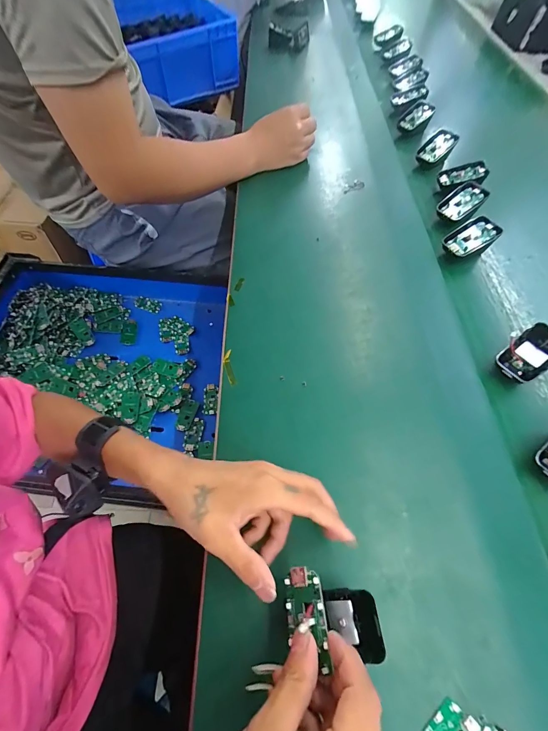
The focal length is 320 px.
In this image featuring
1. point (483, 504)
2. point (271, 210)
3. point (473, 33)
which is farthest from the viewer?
point (473, 33)

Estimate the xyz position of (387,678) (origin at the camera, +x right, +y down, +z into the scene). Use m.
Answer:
(0.084, 0.239, 0.234)

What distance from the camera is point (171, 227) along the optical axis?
0.630m

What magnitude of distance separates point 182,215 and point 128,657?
2.355ft

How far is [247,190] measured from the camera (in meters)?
0.579

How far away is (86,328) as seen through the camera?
666 mm

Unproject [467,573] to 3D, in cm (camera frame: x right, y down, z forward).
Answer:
(16.3, 17.8, 27.4)

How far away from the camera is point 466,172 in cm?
57.3

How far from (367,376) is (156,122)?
27.01 inches

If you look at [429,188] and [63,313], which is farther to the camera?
[63,313]

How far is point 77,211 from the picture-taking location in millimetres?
610

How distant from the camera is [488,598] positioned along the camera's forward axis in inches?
10.33

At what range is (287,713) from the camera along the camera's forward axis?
0.172 metres

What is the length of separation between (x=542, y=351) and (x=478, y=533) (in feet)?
0.751

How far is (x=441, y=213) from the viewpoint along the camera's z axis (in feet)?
1.758

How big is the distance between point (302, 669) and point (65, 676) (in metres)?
0.306

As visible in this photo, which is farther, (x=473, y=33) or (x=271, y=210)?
(x=473, y=33)

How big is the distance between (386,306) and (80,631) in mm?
539

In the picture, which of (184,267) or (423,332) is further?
(184,267)

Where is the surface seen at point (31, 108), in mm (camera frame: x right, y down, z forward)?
(-356, -371, 461)

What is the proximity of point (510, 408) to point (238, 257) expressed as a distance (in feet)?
1.298

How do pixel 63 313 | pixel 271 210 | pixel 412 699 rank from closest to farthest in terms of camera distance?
pixel 412 699
pixel 271 210
pixel 63 313

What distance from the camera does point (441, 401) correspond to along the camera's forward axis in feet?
1.211
